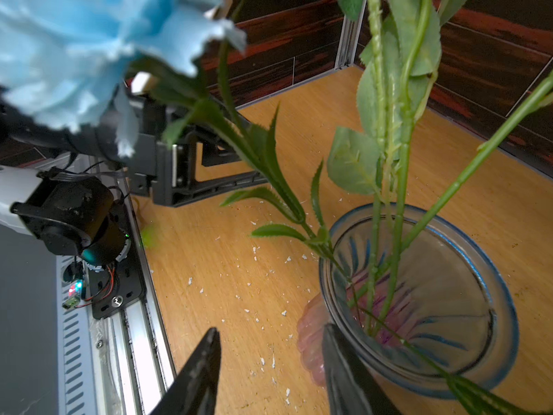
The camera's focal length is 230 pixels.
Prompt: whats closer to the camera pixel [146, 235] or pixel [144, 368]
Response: I'd say pixel [144, 368].

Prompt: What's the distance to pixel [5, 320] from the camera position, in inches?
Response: Roughly 13 inches from the viewpoint.

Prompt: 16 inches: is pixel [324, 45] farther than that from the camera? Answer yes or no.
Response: yes

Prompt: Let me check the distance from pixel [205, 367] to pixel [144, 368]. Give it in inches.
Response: Roughly 12 inches in a straight line.

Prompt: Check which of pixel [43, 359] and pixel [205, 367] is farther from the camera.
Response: Pixel [43, 359], it's more distant.

